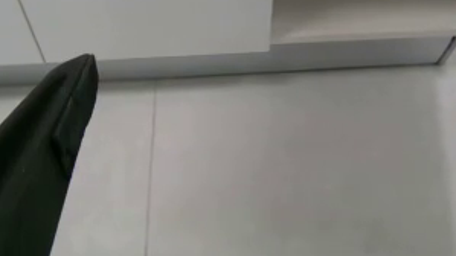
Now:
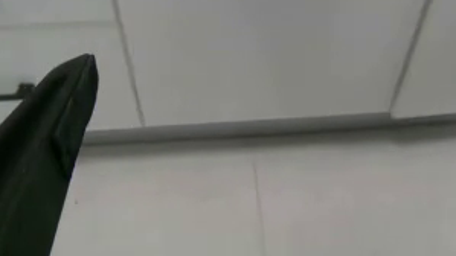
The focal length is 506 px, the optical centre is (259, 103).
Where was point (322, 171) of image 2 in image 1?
[213, 113]
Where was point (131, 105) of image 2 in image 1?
[30, 42]
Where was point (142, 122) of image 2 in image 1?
[43, 59]
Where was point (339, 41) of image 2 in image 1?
out of view
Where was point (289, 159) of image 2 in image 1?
[184, 102]
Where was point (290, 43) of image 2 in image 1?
out of view
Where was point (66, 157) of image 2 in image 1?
on the gripper
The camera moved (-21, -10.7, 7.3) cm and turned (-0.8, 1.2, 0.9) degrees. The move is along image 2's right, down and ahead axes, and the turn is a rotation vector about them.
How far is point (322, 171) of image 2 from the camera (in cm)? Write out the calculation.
In image 1: (213, 113)
Lens distortion: small
Corrected for the turn = (213, 113) rotated by (0.8, -1.2, -0.9) degrees = (202, 107)
Shift in x = 202 - 322 = -120 px
Pixels from centre = 202 - 259 = -57 px
Depth = (focal length * move right - pixels from centre * move ahead) / shift = (506 * (-21) - (-57) * 7.3) / (-120) = (-10626 - (-416.1)) / (-120) = -10209.9 / (-120) = 85.1 cm
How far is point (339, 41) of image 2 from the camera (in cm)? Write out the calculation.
In image 1: out of view, so can't triangulate
Estimated depth: about 68.0 cm
